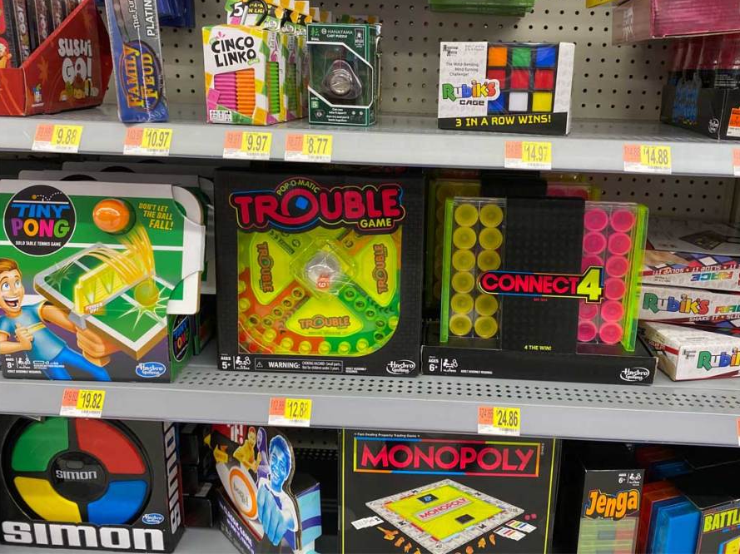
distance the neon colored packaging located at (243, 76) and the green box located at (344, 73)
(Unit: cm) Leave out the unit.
12.6
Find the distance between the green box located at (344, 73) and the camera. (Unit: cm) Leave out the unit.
100.4
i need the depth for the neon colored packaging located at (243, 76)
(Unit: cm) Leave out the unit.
97.3
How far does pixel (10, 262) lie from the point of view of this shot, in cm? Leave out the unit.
104.1
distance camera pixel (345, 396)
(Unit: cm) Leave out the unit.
102.7
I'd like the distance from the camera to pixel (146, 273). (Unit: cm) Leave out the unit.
104.0
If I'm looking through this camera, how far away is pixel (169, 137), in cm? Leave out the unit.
94.9
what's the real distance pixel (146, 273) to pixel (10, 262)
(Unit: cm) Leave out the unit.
18.3
